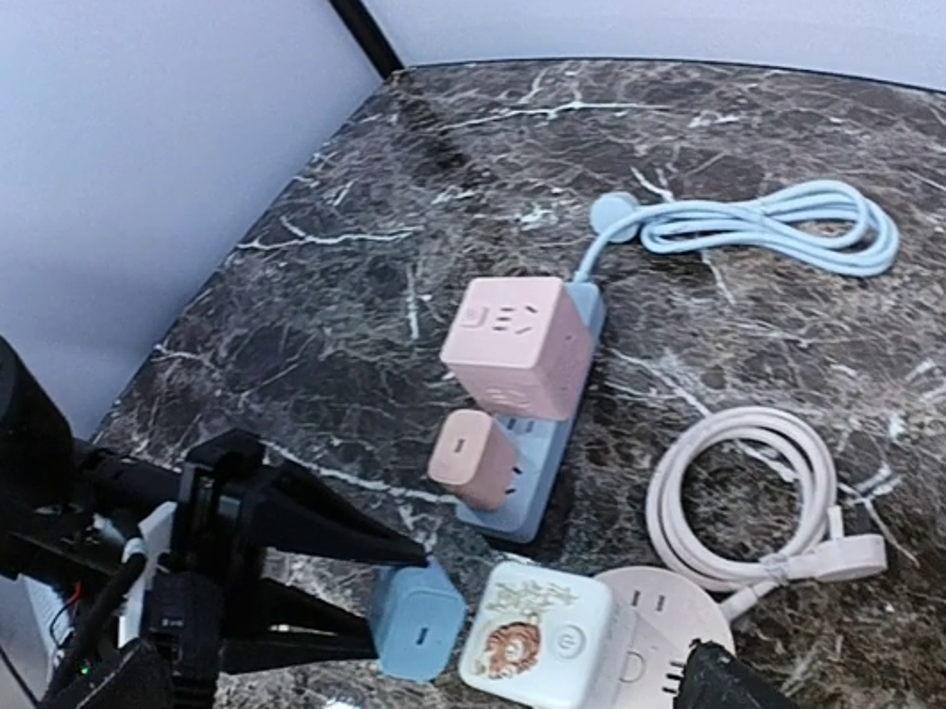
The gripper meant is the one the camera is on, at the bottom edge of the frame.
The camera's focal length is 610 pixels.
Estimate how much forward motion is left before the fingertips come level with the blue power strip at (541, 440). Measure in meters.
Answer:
Looks like 0.234 m.
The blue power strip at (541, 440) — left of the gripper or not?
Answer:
Nope
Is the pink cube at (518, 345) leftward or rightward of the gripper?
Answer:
Right, judging by the image.
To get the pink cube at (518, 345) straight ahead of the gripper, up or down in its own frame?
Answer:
In the gripper's frame, the vertical direction toward the pink cube at (518, 345) is down.
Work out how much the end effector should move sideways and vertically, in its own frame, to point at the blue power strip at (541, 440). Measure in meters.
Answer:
It's 0.066 m to the right and 0.095 m down.
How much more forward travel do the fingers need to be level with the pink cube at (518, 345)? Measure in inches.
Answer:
9.0 in along the approach axis.
